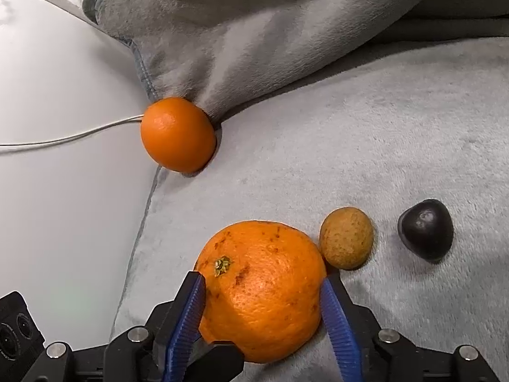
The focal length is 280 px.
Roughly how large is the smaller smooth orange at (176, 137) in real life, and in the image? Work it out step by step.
Physical span ~ 6.3 cm
Endpoints: (158, 164), (197, 107)
Apparent span = sqrt((197 - 158)**2 + (164 - 107)**2) = 69 px
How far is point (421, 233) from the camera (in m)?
0.098
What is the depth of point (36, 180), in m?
0.234
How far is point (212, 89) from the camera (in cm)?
23.9
